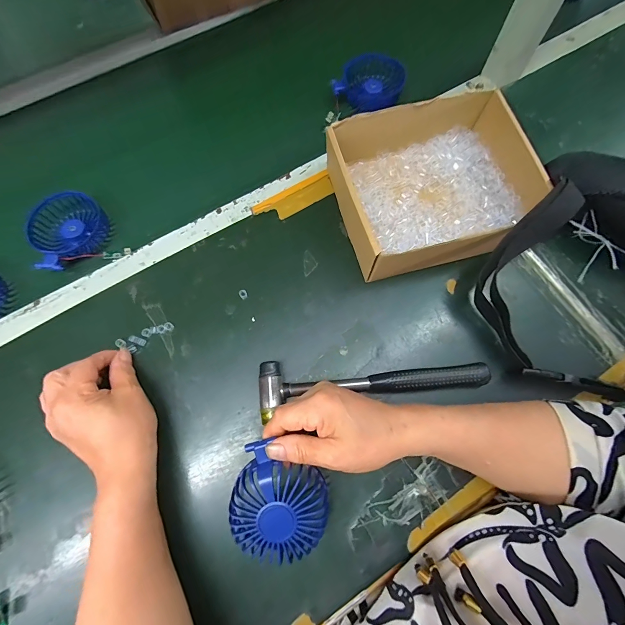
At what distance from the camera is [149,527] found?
0.259 m

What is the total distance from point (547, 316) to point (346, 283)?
9.20 inches

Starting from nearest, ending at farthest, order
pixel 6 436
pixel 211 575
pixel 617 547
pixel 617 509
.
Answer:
pixel 617 547, pixel 617 509, pixel 211 575, pixel 6 436

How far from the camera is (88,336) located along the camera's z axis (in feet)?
1.163

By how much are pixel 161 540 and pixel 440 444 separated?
246 mm

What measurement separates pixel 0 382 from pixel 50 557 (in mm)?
182

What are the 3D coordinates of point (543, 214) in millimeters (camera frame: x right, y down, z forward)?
(227, -96, 314)

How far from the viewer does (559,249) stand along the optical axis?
387 millimetres

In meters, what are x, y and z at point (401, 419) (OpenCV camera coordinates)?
(0.076, 0.091, 0.272)

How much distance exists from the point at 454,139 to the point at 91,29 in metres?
0.703

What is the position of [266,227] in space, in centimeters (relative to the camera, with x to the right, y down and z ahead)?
(-5.7, -10.5, 39.7)

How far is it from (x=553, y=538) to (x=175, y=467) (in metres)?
0.318

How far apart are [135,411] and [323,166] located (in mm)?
364

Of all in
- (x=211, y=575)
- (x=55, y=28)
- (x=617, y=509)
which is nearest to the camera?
(x=617, y=509)

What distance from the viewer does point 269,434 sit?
0.284 metres

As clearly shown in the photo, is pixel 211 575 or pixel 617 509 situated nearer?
pixel 617 509

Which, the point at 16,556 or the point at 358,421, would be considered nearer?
the point at 358,421

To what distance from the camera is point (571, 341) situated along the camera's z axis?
0.354 metres

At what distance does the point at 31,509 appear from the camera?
0.307 m

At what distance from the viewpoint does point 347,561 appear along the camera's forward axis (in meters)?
0.294

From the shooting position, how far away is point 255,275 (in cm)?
37.8

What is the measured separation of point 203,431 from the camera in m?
0.329
